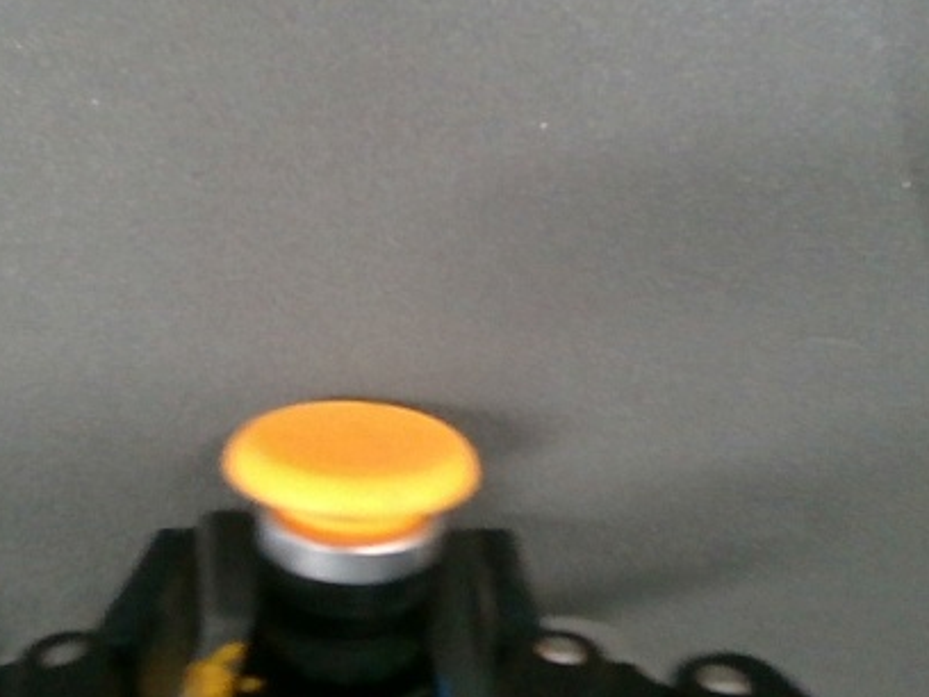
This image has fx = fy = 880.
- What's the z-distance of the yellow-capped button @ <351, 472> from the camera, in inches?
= 5.1
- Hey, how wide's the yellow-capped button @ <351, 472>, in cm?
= 3.9
